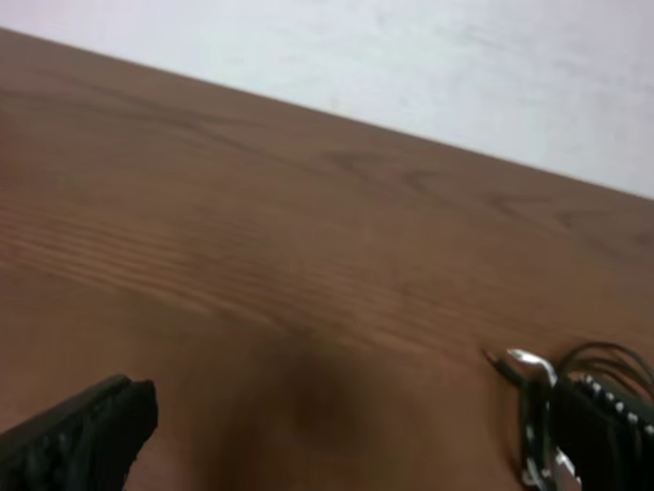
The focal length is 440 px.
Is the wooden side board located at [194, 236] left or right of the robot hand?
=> That's left.
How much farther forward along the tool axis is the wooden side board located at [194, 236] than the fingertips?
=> 11.7 inches.
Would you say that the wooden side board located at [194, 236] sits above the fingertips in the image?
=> Yes.
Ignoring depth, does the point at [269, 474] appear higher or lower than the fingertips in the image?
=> The point at [269, 474] is lower in the image.
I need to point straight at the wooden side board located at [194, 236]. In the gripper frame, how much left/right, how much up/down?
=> Move the gripper 5.8 inches to the left and 3.9 inches down.
